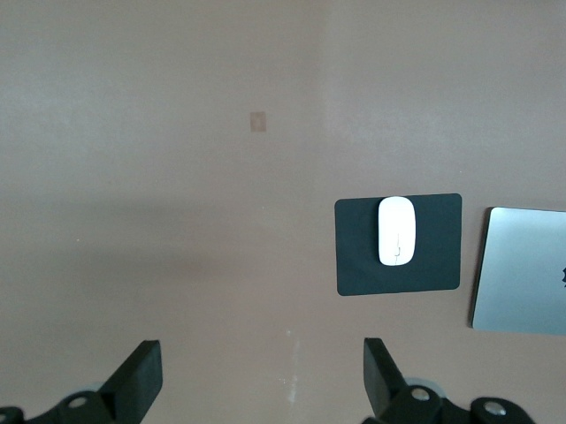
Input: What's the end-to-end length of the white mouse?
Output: 112 mm
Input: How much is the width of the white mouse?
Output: 59 mm
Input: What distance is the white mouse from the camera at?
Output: 542 mm
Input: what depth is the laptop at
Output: 573 mm
